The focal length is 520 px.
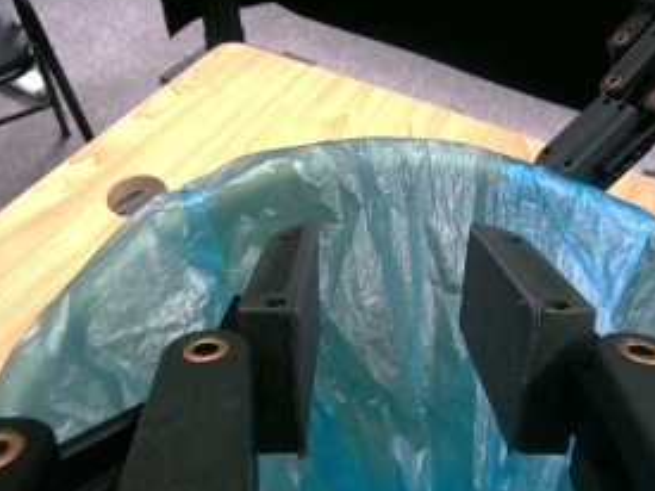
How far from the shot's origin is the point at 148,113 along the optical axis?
1.717 feet

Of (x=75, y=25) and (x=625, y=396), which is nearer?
(x=625, y=396)

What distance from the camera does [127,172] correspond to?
467 mm

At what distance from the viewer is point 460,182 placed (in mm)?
174

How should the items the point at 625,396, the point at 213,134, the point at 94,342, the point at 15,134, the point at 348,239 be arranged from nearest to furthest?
the point at 625,396 < the point at 94,342 < the point at 348,239 < the point at 213,134 < the point at 15,134

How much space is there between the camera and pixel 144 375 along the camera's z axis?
0.132 m

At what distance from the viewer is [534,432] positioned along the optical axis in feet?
0.256

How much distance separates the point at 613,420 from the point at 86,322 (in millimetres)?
120

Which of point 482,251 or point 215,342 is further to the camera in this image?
point 482,251

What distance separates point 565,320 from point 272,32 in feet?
6.053

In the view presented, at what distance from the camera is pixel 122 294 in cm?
13.7

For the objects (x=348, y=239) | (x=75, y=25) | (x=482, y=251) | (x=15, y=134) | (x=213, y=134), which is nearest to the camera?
(x=482, y=251)

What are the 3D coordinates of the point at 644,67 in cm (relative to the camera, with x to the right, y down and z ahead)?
(11.5, -6.4, 18.3)

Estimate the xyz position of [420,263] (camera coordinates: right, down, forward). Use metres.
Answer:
(0.030, 0.006, 0.167)

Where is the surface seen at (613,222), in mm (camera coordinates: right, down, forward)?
(93, -7, 165)

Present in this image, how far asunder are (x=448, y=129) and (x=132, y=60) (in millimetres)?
1502

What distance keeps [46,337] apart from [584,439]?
123 mm

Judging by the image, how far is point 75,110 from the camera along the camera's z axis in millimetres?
1060

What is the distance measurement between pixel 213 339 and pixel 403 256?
10.1 centimetres

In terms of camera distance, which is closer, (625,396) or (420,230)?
(625,396)

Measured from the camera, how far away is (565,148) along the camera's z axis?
186 mm

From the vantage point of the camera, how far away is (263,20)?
70.95 inches

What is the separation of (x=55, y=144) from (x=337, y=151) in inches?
58.47
